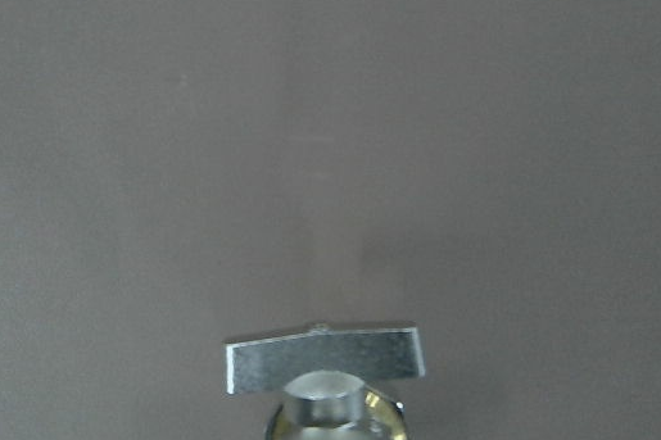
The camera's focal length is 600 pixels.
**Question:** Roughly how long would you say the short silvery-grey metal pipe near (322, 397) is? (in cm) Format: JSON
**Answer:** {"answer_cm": 2.0}

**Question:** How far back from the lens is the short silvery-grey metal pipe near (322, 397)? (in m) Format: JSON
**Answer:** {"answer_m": 0.151}

